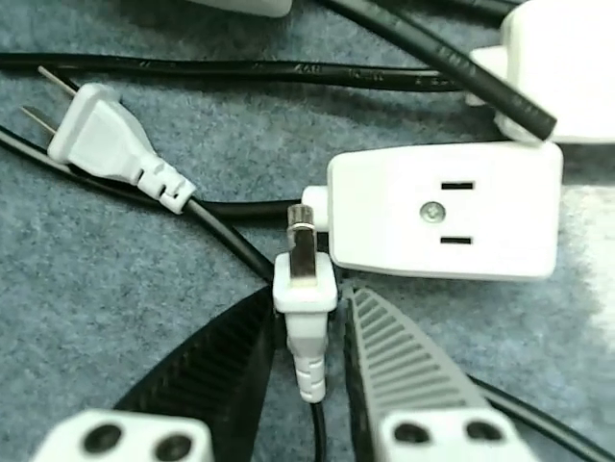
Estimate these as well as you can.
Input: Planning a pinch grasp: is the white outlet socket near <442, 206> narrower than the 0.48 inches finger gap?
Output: No.
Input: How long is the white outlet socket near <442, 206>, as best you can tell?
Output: 2.1 inches, roughly.
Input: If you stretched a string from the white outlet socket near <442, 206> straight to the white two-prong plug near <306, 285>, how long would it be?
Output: roughly 1.5 inches
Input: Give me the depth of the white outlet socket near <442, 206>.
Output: It's 3.9 inches away.
